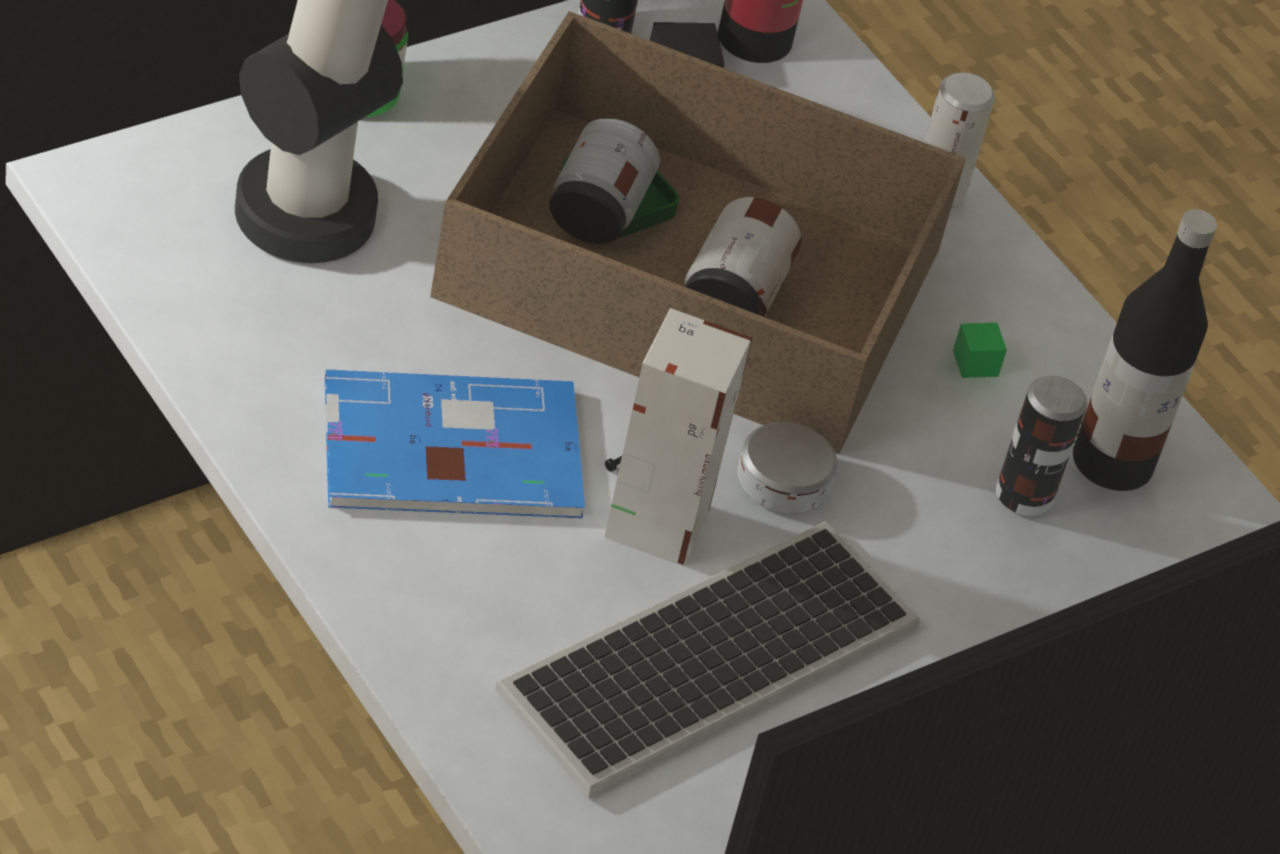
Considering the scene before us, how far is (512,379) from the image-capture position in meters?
3.293

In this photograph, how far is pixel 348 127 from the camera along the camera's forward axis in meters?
3.301

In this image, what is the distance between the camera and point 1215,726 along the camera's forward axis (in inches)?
111.16

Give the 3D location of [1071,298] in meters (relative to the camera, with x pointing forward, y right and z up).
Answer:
(3.499, 0.408, 0.121)

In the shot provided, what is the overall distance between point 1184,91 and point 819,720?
2.770m

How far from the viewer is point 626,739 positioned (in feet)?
9.940

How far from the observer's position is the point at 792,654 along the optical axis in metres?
3.120

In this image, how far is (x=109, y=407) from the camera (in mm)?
4135

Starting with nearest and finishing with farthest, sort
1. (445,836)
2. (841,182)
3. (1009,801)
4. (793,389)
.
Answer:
(1009,801), (793,389), (841,182), (445,836)

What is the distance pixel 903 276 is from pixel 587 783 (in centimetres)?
59.4

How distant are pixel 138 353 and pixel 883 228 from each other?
28.67 inches

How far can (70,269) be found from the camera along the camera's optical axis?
3.348 m

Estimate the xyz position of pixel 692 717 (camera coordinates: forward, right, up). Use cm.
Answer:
(305.6, 4.3, -24.0)

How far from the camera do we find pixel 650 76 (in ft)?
11.464

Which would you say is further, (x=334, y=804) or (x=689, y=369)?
(x=334, y=804)

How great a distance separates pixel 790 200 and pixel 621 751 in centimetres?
71.7

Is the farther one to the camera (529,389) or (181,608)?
(181,608)
